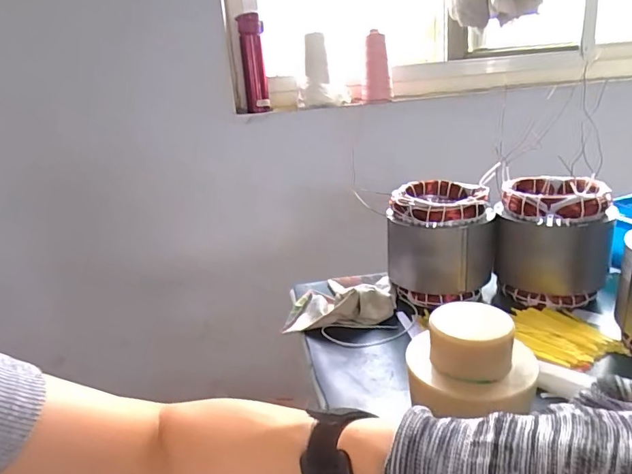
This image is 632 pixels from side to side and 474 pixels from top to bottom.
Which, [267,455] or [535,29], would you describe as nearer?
[267,455]

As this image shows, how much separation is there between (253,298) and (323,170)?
1.273 feet

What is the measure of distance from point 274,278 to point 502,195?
2.112 ft

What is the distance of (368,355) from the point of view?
0.587m

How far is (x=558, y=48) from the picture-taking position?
121.7 centimetres

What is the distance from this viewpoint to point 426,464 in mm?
217

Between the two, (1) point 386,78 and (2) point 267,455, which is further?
(1) point 386,78

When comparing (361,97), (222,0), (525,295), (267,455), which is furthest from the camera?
(361,97)

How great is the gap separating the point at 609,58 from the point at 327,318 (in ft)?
3.705

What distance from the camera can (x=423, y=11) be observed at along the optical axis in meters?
0.989

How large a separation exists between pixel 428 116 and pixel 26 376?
96.7 centimetres

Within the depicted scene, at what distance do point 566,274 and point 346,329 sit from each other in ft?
1.033

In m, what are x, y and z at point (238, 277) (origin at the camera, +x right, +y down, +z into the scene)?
(-0.211, 0.110, 1.242)

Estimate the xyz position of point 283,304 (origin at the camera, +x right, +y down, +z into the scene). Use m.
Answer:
(-0.082, 0.171, 1.170)

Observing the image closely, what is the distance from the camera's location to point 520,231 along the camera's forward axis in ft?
2.069

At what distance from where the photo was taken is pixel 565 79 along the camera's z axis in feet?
3.937

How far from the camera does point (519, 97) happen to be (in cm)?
110.9

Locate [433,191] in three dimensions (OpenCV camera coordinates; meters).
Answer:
(0.187, -0.072, 0.731)

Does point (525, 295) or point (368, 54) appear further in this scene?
point (368, 54)

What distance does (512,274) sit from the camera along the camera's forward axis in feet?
2.225

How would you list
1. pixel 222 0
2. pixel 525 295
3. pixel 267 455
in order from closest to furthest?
pixel 267 455 → pixel 525 295 → pixel 222 0

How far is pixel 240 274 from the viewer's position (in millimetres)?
1242

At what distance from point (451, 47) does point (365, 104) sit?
31.8cm
